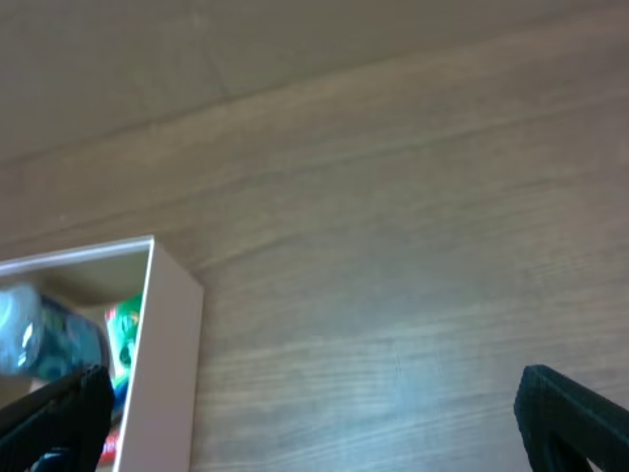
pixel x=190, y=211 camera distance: 20.2 inches
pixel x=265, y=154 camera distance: 21.2 inches
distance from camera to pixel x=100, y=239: 20.5 inches
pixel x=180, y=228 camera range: 19.8 inches
